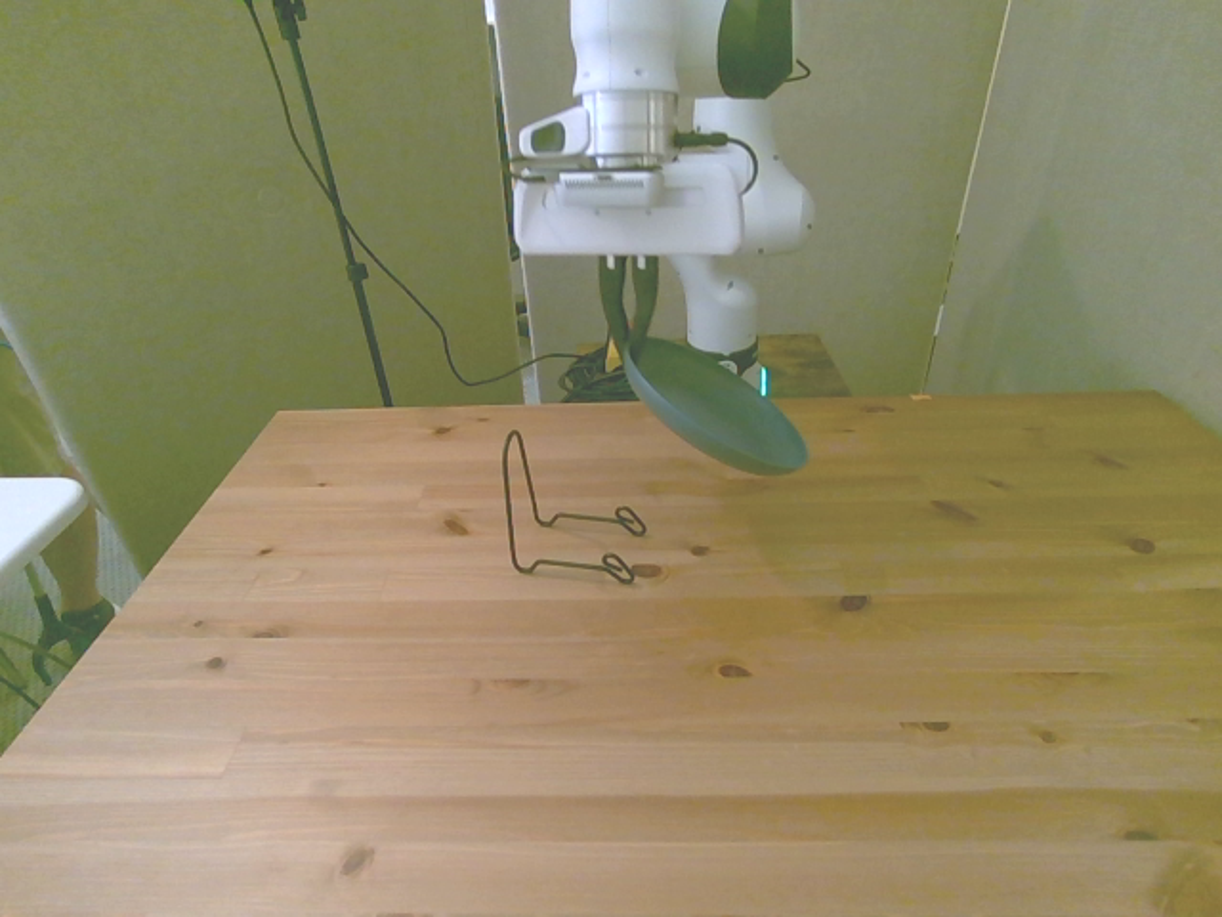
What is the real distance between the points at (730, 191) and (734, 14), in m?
0.147
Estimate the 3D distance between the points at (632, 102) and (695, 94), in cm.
11.6
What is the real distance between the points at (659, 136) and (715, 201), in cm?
6.7
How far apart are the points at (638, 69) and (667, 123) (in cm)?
4.6
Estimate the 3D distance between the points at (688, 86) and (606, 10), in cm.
12.1
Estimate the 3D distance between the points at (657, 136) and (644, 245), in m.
0.086
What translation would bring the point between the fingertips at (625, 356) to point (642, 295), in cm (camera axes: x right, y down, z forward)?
1.5, -5.1, -2.5
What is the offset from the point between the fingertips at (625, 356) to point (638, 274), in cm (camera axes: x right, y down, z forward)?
1.1, -6.6, -4.0
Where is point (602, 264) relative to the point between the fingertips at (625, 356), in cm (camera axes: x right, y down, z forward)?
-2.1, -7.6, -3.4
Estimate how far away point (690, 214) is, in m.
0.620
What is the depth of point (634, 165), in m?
0.612
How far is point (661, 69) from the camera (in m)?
0.588
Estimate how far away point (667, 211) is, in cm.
62.4
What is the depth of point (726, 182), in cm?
60.5
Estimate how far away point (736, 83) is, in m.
0.644
